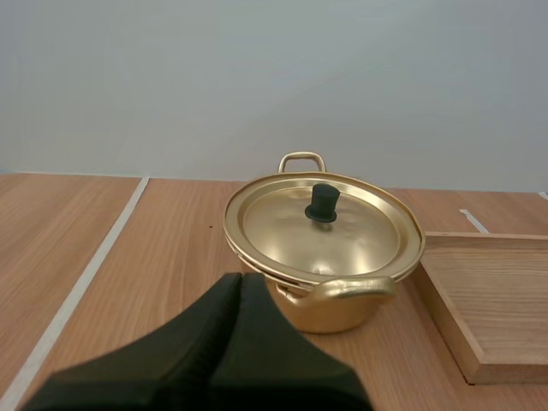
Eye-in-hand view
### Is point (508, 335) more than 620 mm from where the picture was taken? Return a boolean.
false

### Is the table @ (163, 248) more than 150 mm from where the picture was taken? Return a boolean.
true

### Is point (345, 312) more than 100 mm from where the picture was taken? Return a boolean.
true

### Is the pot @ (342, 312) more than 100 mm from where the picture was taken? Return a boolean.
true

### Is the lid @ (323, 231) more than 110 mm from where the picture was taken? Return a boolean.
true

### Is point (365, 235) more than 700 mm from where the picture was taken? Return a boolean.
false

